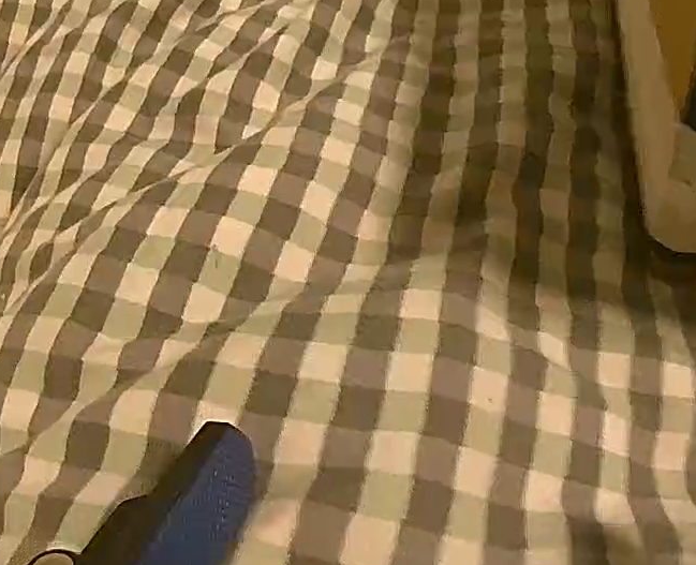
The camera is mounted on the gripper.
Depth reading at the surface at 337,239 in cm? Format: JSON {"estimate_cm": 18.4}
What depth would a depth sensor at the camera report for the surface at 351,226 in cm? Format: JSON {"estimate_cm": 18.8}
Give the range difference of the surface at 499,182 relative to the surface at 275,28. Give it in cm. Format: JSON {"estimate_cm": -4.9}
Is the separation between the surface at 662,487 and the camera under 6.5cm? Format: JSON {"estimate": false}
